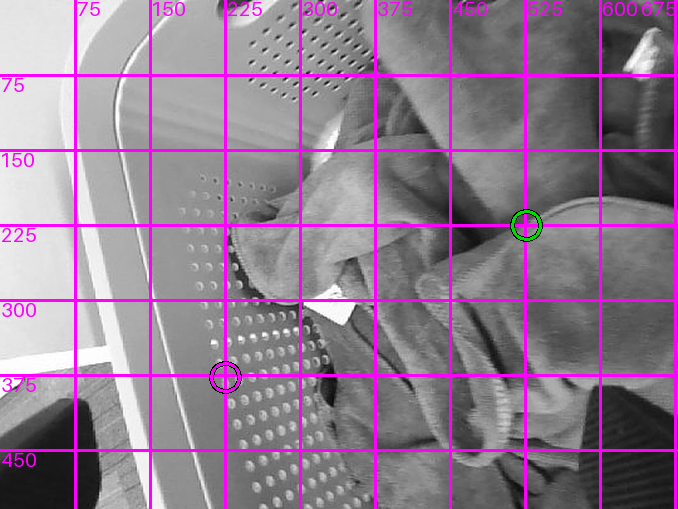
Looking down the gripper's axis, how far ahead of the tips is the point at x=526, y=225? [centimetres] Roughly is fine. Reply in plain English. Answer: Roughly 14 cm.
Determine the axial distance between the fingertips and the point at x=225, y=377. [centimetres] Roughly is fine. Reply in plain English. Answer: About 17 cm, forward only.
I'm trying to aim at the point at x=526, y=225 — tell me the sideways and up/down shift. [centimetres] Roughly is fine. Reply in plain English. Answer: Move the gripper 8 cm to the right and 0 cm up.
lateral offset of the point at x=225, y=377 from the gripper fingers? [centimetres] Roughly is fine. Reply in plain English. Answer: About 5 cm to the left, I think.
